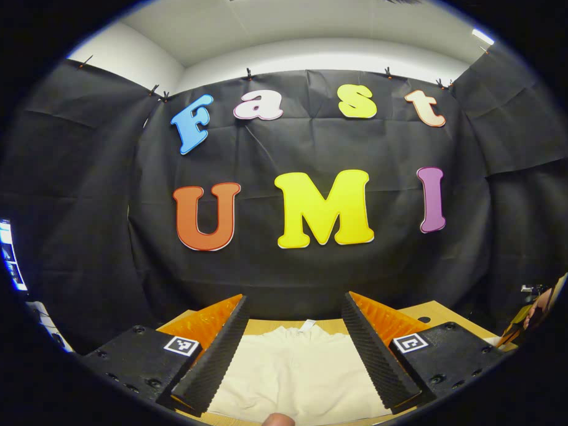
Along the camera's viewing axis, the surface at 240,197 is 0.71 meters out.
The distance separating the surface at 365,269 and the surface at 417,306 is roughly 0.32 meters.
Looking through the camera, the surface at 417,306 is about 0.57 meters away.
Comparing how far the surface at 252,204 and the surface at 200,315 are from the camera, the farther is the surface at 252,204.
